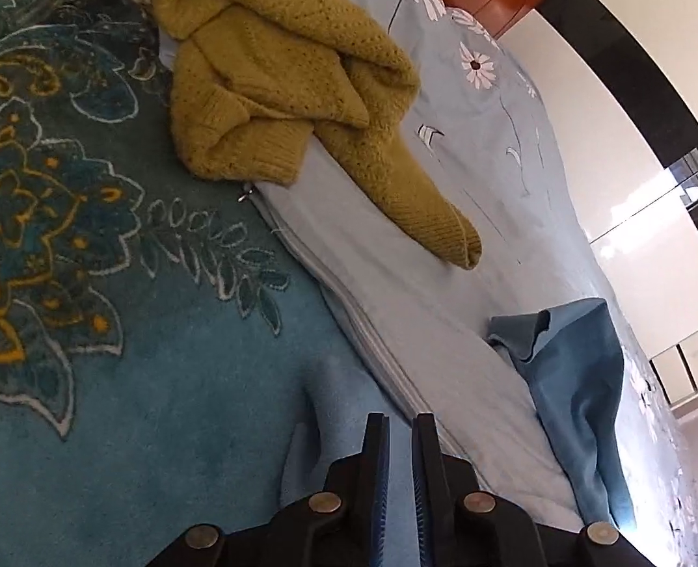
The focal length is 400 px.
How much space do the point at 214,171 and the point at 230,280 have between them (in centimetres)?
7.2

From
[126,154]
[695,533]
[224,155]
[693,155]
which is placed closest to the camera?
[126,154]

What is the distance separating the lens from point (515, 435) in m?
0.26

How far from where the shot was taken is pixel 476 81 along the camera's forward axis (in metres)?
0.73

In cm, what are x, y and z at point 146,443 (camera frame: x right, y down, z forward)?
(-7.6, 5.6, 12.5)

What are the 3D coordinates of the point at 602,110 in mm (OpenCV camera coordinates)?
(1065, -789, 1366)

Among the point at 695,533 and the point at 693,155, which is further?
the point at 693,155

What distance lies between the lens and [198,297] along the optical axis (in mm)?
179

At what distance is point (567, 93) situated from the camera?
1420 millimetres

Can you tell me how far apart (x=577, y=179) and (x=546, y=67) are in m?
0.53

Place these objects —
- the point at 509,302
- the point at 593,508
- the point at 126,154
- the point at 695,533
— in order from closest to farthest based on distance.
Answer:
1. the point at 126,154
2. the point at 593,508
3. the point at 509,302
4. the point at 695,533

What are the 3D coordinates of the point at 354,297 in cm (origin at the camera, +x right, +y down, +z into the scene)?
(0.3, 0.8, 23.0)

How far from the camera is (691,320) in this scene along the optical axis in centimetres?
138.4

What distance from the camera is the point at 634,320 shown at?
60.92 inches

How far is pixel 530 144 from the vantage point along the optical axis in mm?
873

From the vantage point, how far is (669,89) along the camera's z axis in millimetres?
1168

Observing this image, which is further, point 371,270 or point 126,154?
point 371,270

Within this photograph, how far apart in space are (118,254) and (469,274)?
1.026 feet

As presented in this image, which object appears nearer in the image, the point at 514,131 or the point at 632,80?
the point at 514,131

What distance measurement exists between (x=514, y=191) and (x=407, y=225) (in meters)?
0.55

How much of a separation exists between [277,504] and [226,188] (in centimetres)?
18.2

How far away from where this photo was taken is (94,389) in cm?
12.1

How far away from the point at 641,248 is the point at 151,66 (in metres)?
1.89
